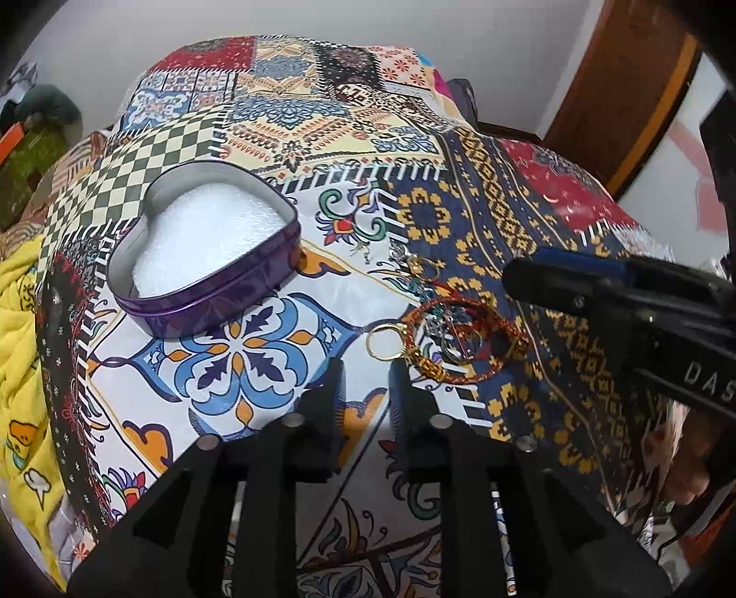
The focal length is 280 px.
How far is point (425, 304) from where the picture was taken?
153 mm

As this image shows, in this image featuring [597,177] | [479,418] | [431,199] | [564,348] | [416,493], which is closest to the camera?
[416,493]

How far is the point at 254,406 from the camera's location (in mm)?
104

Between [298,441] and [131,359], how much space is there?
102mm

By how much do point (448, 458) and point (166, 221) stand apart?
173 millimetres

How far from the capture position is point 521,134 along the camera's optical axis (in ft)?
5.403

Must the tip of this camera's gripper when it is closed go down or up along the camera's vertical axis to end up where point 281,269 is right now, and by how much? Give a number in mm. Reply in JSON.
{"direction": "up", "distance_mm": 48}

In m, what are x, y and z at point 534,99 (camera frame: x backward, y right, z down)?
(-1.369, 1.164, -1.390)

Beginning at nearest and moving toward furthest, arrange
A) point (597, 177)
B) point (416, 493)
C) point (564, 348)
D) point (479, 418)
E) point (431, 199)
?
point (416, 493) < point (479, 418) < point (564, 348) < point (431, 199) < point (597, 177)

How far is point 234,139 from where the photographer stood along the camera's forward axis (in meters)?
0.176

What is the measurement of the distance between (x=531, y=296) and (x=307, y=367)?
0.103 meters

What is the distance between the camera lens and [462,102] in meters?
1.176

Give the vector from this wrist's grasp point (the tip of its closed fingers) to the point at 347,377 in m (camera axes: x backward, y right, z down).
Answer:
(0.007, -0.010, 0.002)

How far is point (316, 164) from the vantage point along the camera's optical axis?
176mm

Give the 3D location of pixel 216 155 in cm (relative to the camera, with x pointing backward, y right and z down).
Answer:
(-17.0, -11.4, -10.6)

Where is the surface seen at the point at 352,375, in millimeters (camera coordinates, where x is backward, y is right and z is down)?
(-125, -8, 36)

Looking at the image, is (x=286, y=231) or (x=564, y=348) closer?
(x=286, y=231)

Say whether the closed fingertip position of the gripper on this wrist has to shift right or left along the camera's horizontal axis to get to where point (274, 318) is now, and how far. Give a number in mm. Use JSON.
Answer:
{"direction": "left", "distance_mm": 45}

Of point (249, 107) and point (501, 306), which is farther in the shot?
point (249, 107)

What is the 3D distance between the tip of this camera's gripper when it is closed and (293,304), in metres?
0.049

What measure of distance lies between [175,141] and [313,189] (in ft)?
0.442

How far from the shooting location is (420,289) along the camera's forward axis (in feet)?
0.524

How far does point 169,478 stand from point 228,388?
5.9 cm

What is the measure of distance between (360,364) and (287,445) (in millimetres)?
65

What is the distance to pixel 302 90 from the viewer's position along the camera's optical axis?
42.5cm

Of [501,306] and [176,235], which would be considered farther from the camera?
[501,306]

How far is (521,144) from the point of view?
0.812 ft
